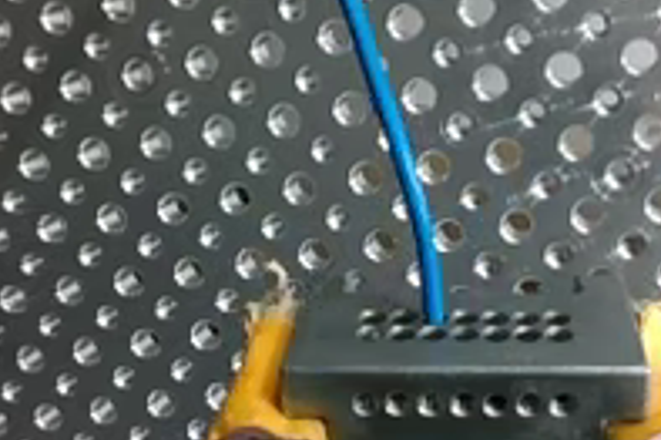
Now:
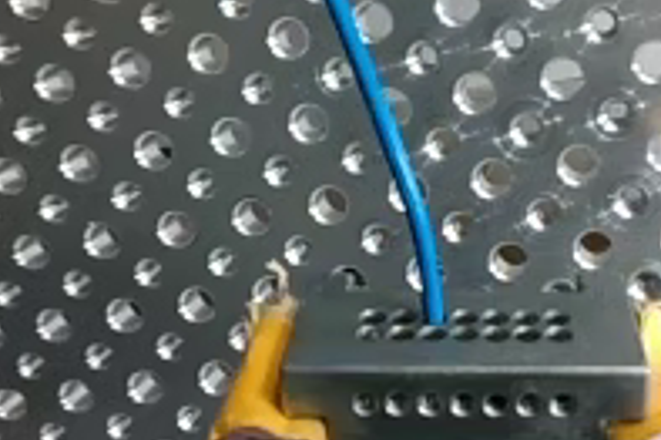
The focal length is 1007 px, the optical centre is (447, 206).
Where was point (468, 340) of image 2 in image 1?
on the gripper
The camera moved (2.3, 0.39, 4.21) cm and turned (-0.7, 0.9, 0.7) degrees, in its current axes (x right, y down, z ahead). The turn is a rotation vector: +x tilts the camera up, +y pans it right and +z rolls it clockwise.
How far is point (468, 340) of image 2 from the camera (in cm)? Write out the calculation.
Same point in image 1: it moves with the camera, so can't triangulate
Depth by eye ≈ 11.9 cm
